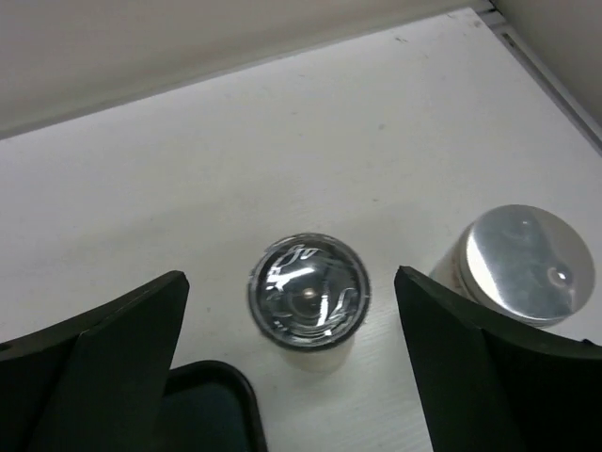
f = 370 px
Estimate the extra distance from the camera to the surface at (276, 412) compared with the silver-capped bottle seen at (517, 264). I need it in centimeters.
How much farther the surface at (276, 412) is than the silver-capped bottle seen at (517, 264) from the camera: 11.3cm.

Let me know whether the grey-lidded jar seen at (309, 290) is farther from the camera than 30cm. Reply YES or NO.
NO.

Range to the surface at (292, 289)? I need it in centimeters.
The depth at the surface at (292, 289) is 18.8cm.

The surface at (90, 411) — depth? I need it in centimeters.
From the lens, the surface at (90, 411) is about 8.2cm away.

Which is more close to camera, the surface at (588, 88) or the surface at (302, 304)?
When the surface at (588, 88) and the surface at (302, 304) are compared by distance to the camera, the closer is the surface at (302, 304).

What is the depth value of the surface at (258, 139)? I need it in centimeters.
By my estimate, the surface at (258, 139) is 39.7cm from the camera.

